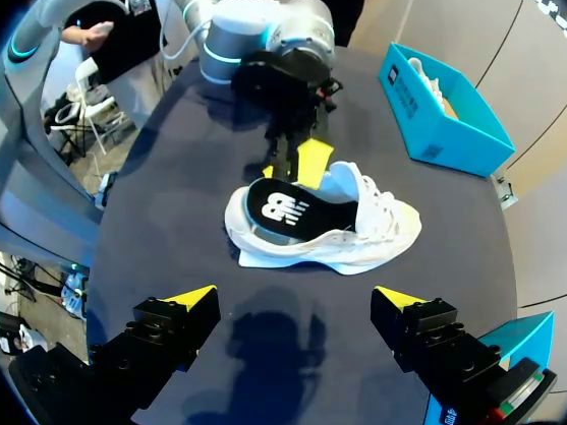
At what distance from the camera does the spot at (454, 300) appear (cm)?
27.8cm
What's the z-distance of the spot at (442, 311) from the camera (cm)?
5.9cm
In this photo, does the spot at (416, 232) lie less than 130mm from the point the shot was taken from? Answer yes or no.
No
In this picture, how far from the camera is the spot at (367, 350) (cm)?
25.3cm
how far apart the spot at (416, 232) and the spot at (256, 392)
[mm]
340mm
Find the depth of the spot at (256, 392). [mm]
225mm
